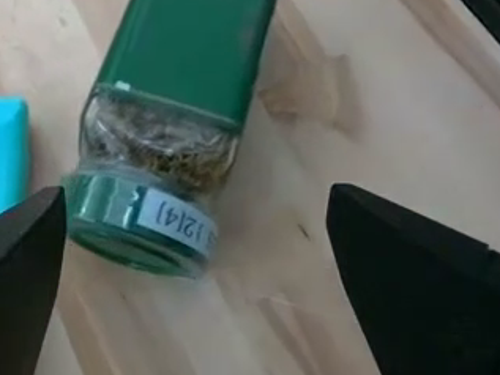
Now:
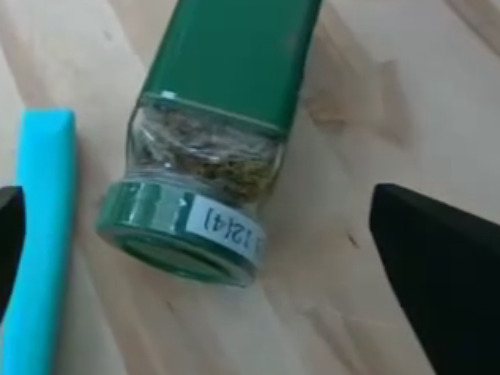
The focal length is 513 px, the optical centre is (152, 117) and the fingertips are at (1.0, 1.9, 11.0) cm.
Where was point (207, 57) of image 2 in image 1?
[163, 48]
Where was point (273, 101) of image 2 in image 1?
[228, 94]
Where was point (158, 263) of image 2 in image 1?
[111, 256]
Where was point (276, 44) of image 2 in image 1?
[233, 38]
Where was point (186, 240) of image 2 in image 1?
[139, 234]
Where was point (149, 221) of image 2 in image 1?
[102, 215]
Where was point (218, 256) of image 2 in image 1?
[170, 249]
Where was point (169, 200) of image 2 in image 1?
[122, 193]
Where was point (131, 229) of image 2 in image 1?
[84, 223]
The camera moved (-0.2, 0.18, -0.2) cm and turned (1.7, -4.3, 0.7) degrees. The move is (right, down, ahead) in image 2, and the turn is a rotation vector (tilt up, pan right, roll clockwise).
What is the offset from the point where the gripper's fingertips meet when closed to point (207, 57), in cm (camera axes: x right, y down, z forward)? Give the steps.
Match in image 1: (163, 48)
Lens distortion: small
With the camera's turn undone = (163, 48) rotated by (-1.7, 4.3, -0.7) degrees = (201, 63)
Parallax in x = 201 - 207 = -6 px, too small to triangulate
Estimated depth: about 14.4 cm
Right of the camera = (x - centre x) * depth / focal length = (207 - 152) * 14.4 / 513 = 1.5 cm
Down from the camera = (y - centre y) * depth / focal length = (57 - 117) * 14.4 / 513 = -1.7 cm
Offset = (right, down, depth) - fingertips = (1.5, -1.7, 14.4) - (1.0, 1.9, 11.0) = (0.5, -3.6, 3.4) cm
Would closing now pinch that exact spot? no
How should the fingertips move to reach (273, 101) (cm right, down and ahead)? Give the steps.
Match in image 1: (228, 94)
Lens distortion: small
With the camera's turn undone = (228, 94) rotated by (-1.7, 4.3, -0.7) degrees = (268, 108)
Parallax in y = 108 - 101 = 7 px, too small to triangulate
Estimated depth: about 13.7 cm
Right of the camera = (x - centre x) * depth / focal length = (273 - 152) * 13.7 / 513 = 3.2 cm
Down from the camera = (y - centre y) * depth / focal length = (101 - 117) * 13.7 / 513 = -0.4 cm
Offset = (right, down, depth) - fingertips = (3.2, -0.4, 13.7) - (1.0, 1.9, 11.0) = (2.2, -2.3, 2.7) cm
Would closing now pinch that exact spot? no
